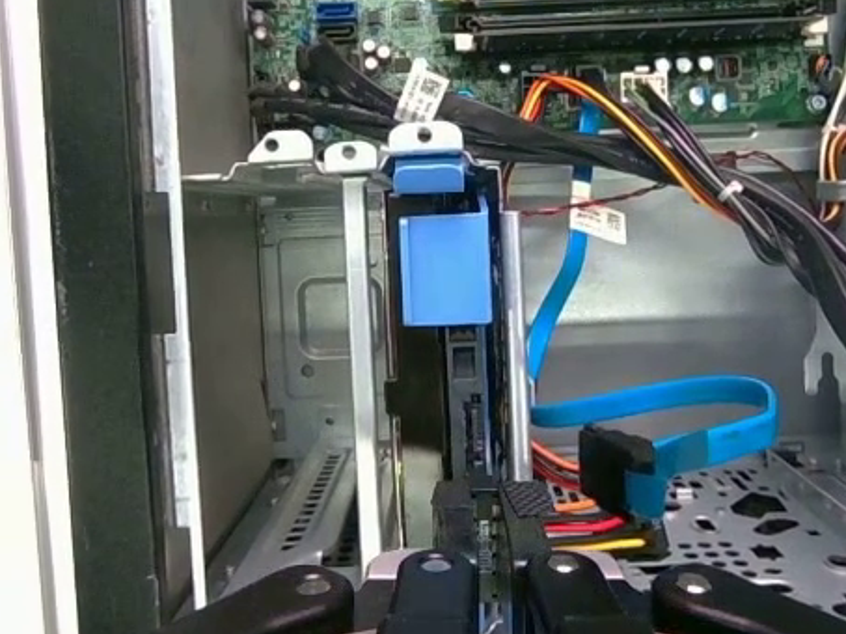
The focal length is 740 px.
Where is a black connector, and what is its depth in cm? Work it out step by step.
Position in the image: (612, 454)
Edges: (602, 508), (621, 432)
Span in pixels = √((621 − 602)² + (508 − 432)²) = 78 px
True span ≈ 1.9 cm
Depth = focal length × true span / span in pixels = 740 × 1.9 / 78 = 18.0 cm
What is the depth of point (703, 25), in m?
0.29
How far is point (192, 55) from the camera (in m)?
0.24
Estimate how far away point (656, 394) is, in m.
0.22
